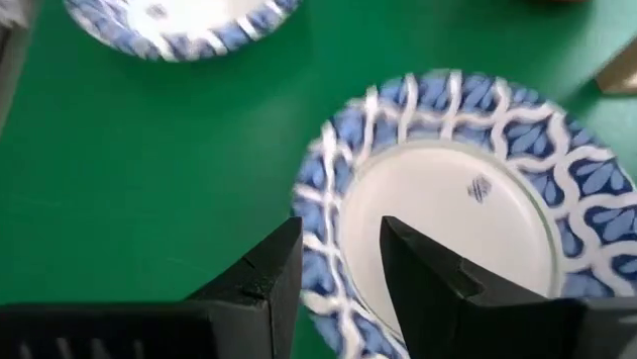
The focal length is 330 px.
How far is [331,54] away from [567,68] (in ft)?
0.634

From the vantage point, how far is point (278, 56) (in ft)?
0.869

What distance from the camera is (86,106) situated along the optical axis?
0.796ft

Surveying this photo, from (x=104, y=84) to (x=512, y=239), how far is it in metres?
0.310

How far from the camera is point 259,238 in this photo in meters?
0.203

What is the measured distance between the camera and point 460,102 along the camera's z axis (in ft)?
0.656

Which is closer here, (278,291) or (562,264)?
(278,291)

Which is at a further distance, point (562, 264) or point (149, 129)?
point (149, 129)

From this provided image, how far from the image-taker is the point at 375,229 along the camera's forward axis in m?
0.201

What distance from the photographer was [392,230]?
95 millimetres

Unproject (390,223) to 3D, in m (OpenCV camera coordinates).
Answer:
(0.022, 0.014, 0.100)

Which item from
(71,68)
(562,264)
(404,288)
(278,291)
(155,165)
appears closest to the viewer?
(278,291)

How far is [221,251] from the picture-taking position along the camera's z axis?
0.199 meters

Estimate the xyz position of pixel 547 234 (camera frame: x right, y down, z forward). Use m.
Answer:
(0.138, 0.033, 0.196)

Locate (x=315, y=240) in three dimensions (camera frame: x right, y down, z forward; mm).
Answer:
(-2, 31, 167)

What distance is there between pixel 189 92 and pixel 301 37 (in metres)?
0.102

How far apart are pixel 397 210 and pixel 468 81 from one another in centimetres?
9.0

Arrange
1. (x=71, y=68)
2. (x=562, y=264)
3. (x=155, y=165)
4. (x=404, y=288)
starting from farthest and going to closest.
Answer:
(x=71, y=68)
(x=155, y=165)
(x=562, y=264)
(x=404, y=288)

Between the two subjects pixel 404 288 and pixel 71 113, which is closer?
pixel 404 288

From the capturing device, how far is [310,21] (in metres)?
0.282

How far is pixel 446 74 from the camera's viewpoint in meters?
0.260

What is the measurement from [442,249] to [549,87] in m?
0.248

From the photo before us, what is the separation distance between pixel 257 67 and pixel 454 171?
16.7 centimetres
